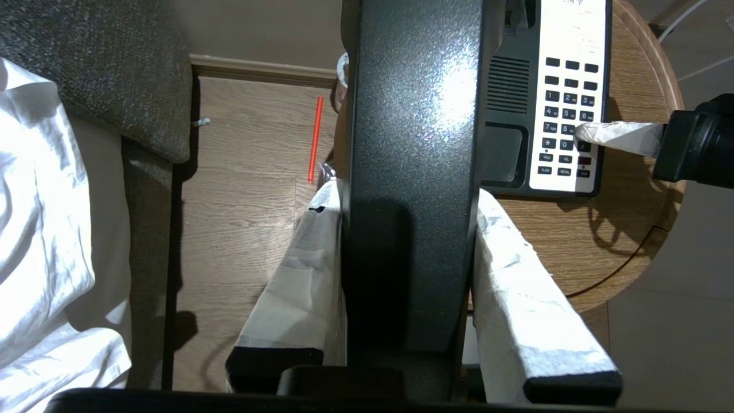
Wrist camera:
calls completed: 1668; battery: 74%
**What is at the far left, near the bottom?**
It is crumpled white fabric.

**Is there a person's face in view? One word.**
No

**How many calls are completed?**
1668 calls

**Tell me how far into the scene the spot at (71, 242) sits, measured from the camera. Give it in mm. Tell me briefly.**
Roughly 350 mm.

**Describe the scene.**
A gripper with white-wrapped fingers holds a dark handset up close to the camera. Behind it, a desk phone with a white keypad panel sits on a round wooden table, and another white-wrapped tip reaches toward its keys. To the left are a wood-look floor with a thin red stick on it, and white fabric beside a grey cushioned surface.

